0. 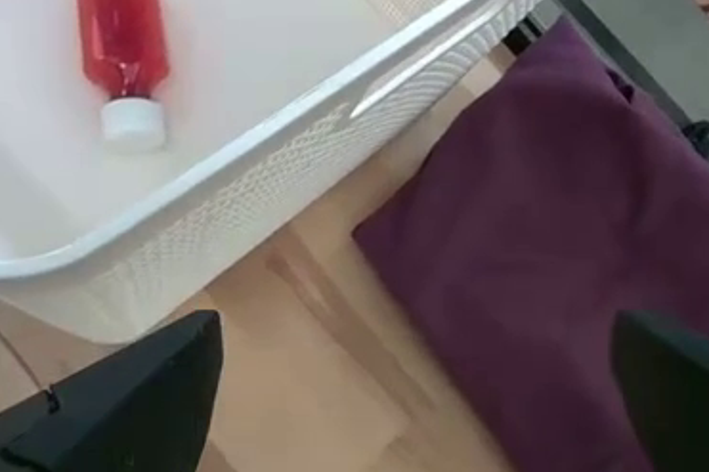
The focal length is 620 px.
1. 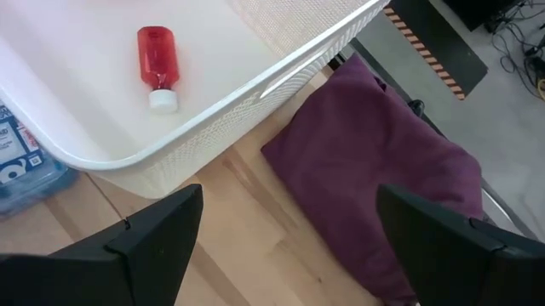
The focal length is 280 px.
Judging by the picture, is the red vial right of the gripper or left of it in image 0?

Left

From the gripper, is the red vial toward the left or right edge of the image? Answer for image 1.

Left

